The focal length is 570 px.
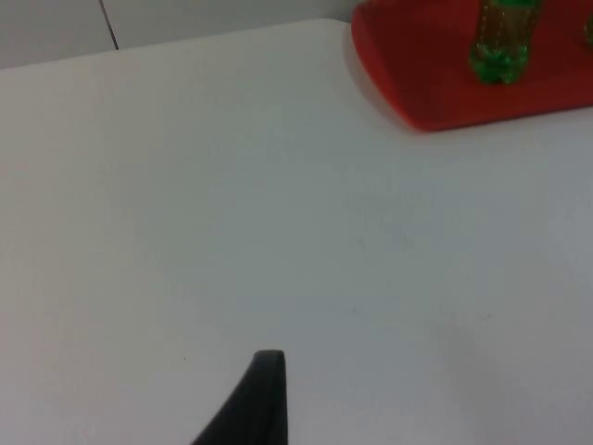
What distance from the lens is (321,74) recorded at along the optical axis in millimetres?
677

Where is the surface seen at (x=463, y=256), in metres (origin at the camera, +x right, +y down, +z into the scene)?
(0.142, 0.021, 0.497)

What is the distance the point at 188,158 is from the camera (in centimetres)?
59.3

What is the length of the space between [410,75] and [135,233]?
35.5 centimetres

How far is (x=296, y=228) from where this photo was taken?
524mm

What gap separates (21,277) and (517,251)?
433mm

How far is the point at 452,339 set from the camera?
0.45m

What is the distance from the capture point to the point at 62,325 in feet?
1.54

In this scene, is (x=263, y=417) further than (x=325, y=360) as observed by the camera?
No

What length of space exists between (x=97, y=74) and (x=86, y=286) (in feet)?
1.04

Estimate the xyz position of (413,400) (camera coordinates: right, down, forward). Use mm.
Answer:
(83, 122, 416)

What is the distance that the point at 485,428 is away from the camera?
1.315 ft

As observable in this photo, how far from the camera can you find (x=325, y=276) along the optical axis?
19.24 inches

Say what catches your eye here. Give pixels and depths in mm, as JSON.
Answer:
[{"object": "table", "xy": [232, 232], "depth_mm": 525}]

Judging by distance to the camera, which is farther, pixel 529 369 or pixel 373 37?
pixel 373 37

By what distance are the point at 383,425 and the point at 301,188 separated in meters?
0.24

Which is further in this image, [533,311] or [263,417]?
[533,311]

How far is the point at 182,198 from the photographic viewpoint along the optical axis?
555 mm
